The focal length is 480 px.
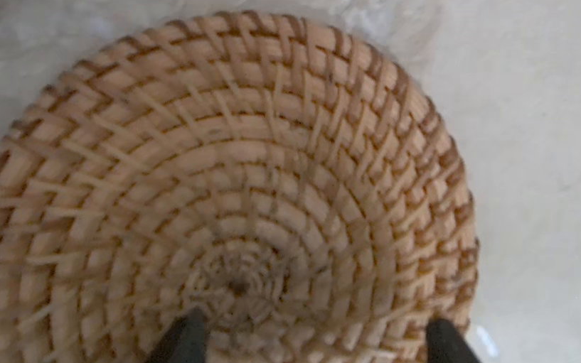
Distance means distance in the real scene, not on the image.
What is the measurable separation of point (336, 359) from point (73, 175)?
6.7 cm

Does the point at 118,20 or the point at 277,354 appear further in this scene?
the point at 277,354

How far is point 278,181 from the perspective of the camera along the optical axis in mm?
102

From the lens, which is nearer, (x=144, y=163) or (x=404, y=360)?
(x=144, y=163)

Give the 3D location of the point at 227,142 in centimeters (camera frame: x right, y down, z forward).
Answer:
(-1.3, -0.8, 9.8)

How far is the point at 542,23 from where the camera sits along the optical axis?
0.11 metres

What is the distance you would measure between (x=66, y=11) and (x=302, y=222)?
6.2cm

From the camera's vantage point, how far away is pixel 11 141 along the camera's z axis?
0.09 metres

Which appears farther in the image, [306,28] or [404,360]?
[404,360]

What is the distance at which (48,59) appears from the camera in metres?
0.09

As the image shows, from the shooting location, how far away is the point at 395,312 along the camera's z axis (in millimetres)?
114

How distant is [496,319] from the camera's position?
0.13 metres

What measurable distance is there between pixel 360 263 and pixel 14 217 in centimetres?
6.9

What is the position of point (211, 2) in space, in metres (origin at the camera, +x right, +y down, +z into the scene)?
(-0.016, -0.035, 0.094)

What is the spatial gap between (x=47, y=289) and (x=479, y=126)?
0.10 m

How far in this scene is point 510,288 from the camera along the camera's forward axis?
12.4 cm

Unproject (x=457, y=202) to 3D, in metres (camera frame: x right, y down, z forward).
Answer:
(0.038, 0.004, 0.111)

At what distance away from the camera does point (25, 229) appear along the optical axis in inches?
3.78

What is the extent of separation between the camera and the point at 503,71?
0.360 feet

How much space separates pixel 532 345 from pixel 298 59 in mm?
93
